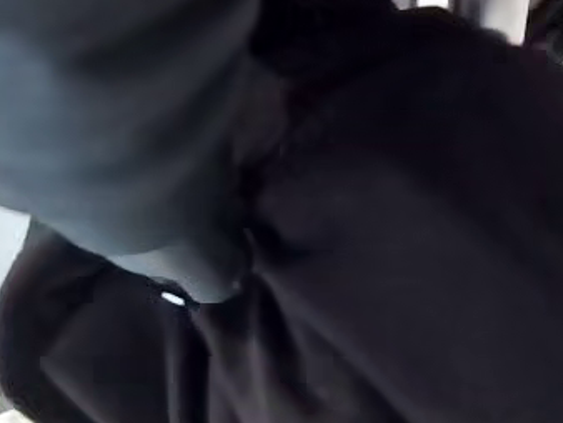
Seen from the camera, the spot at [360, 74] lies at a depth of 5.2 inches.
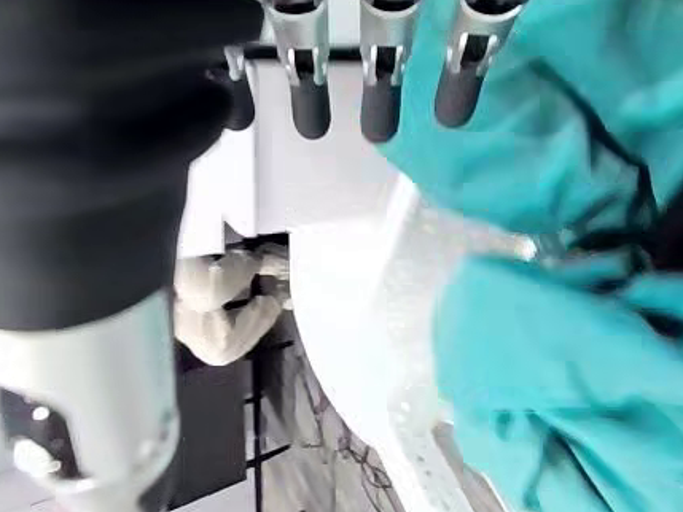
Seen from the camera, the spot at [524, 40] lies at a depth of 9.5 inches.
